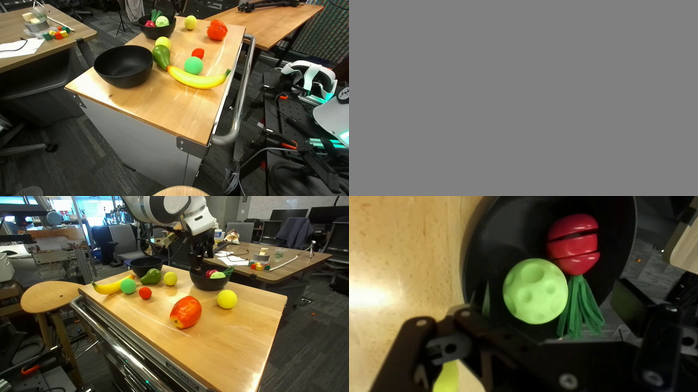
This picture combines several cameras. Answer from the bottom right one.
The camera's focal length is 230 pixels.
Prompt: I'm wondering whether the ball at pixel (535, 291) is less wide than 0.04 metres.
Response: No.

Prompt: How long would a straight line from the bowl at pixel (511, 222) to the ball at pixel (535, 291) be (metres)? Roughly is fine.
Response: 0.07 metres.

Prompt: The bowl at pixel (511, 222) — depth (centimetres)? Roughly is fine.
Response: 22 centimetres.

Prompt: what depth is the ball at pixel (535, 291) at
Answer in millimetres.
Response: 204 millimetres.

